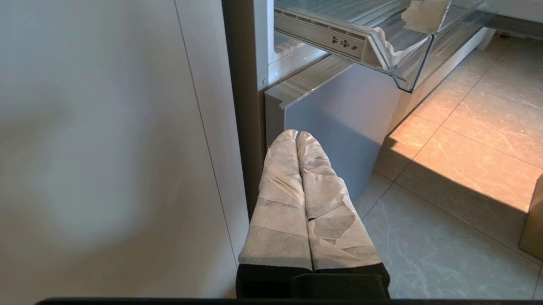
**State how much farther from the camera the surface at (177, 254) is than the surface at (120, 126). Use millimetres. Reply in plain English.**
Close to 218 millimeters.

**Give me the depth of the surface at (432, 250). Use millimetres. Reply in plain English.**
The camera is 1069 millimeters from the surface at (432, 250).

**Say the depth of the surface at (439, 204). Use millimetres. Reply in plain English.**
Roughly 1212 millimeters from the viewpoint.

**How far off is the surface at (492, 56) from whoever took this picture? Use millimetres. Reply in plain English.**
About 2111 millimeters.

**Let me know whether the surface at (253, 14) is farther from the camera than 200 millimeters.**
yes

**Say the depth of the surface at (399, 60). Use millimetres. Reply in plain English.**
That's 380 millimeters.

